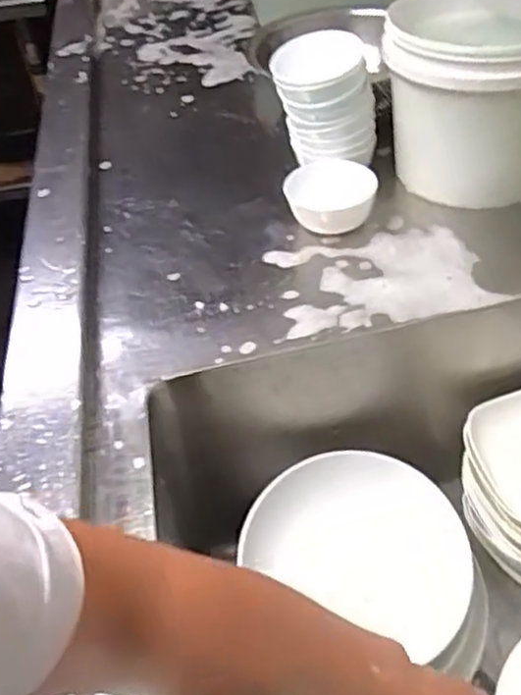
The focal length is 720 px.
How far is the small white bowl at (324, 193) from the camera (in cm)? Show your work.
Endpoints: (282, 189), (378, 189)
Real size ≈ 11.5 cm
Size in pixels = 378 − 282 = 96 px
Distance = focal length × real size / size in pixels = 720 × 11.5 / 96 = 86.2 cm
